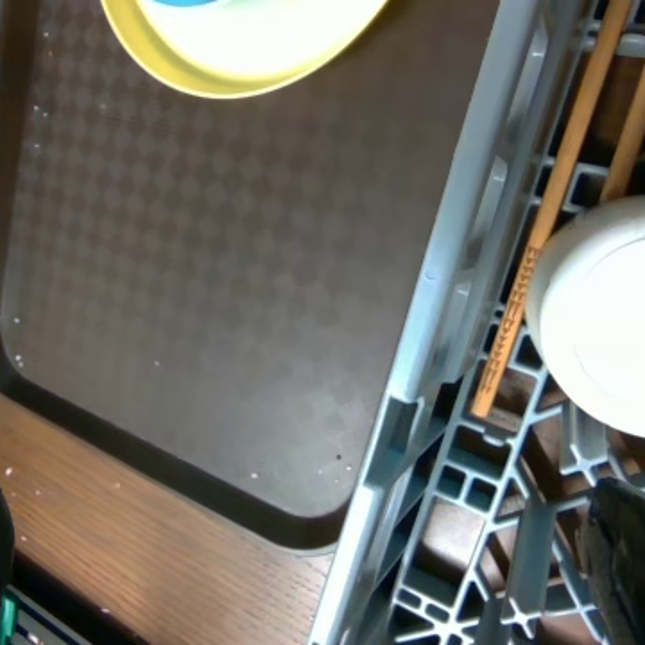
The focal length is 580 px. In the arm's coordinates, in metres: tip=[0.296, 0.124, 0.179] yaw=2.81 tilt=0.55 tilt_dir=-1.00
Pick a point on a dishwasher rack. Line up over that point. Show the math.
Dishwasher rack: at (393, 601)
Spot straight below the gripper: (433, 394)
Error right in the picture ≈ -0.030 m
Error up in the picture ≈ -0.116 m
Picture right, in the arm's axes = (cos(yaw), sin(yaw)) = (cos(2.81), sin(2.81)) = (-0.946, 0.326)
Picture up, in the arm's axes = (-sin(yaw), cos(yaw)) = (-0.326, -0.946)
Move = error right × picture right + error up × picture up = -0.030 × (-0.946, 0.326) + (-0.116) × (-0.326, -0.946) = (0.066, 0.100) m
New position = tip + move = (0.296, 0.124) + (0.066, 0.100) = (0.362, 0.224) m
Distance to move = √(0.066² + 0.100²) = 0.120 m
Lined up before moving (within 0.02 m)? 0.120 ≥ 0.02, so no
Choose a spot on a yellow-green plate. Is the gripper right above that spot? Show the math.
Yellow-green plate: at (230, 47)
Spot straight below the gripper: (433, 394)
Error right in the picture ≈ -0.119 m
Error up in the picture ≈ 0.152 m
Picture right, in the arm's axes = (cos(yaw), sin(yaw)) = (cos(2.81), sin(2.81)) = (-0.946, 0.326)
Picture up, in the arm's axes = (-sin(yaw), cos(yaw)) = (-0.326, -0.946)
Move = error right × picture right + error up × picture up = -0.119 × (-0.946, 0.326) + 0.152 × (-0.326, -0.946) = (0.063, -0.183) m
New position = tip + move = (0.296, 0.124) + (0.063, -0.183) = (0.359, -0.059) m
Distance to move = √(0.063² + (-0.183)²) = 0.194 m
Lined up (within 0.02 m)? 0.194 ≥ 0.02, so no
